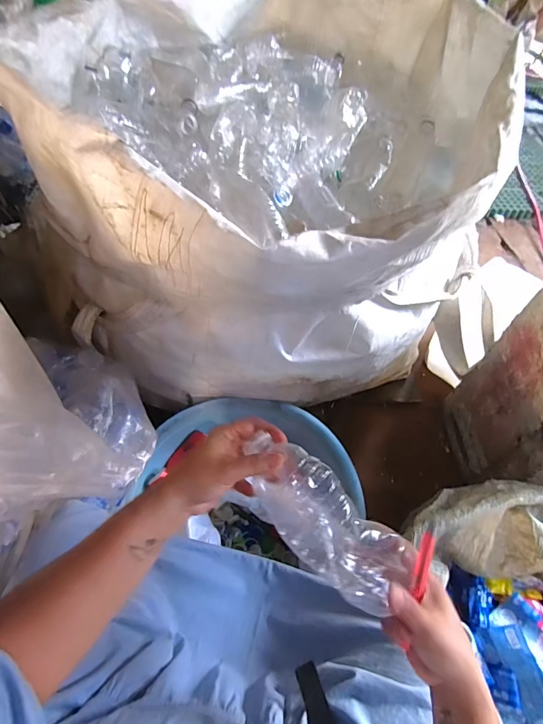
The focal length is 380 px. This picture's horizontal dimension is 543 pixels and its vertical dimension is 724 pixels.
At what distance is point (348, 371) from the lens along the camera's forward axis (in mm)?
905

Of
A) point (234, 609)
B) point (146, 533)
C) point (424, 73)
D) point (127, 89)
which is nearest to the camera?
point (146, 533)

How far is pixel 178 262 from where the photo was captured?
56.5cm

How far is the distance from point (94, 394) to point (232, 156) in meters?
0.493

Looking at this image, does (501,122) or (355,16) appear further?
(355,16)

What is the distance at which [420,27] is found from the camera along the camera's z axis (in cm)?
107.1

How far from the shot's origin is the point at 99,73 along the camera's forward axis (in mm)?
943

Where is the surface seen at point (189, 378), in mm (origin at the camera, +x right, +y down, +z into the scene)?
(-192, 38, 899)

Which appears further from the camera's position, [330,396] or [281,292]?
[330,396]

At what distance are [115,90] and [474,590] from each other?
1.395m

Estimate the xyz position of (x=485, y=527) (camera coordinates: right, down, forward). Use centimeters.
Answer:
(34.6, 26.8, 62.1)

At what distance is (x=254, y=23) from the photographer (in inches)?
48.12

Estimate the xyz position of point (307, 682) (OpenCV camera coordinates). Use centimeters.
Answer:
(4.0, 36.1, 43.7)

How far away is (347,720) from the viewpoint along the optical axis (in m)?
0.399

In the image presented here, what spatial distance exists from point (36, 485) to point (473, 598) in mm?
712

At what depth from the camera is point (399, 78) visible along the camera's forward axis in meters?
1.167

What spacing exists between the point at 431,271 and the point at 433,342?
354mm

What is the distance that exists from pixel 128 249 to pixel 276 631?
603 millimetres

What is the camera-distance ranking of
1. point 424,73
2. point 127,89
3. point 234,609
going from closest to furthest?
1. point 234,609
2. point 127,89
3. point 424,73

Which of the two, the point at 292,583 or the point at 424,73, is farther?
the point at 424,73

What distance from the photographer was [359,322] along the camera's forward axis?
31.20 inches

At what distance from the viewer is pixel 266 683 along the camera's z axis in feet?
1.559

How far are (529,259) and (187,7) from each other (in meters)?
1.652
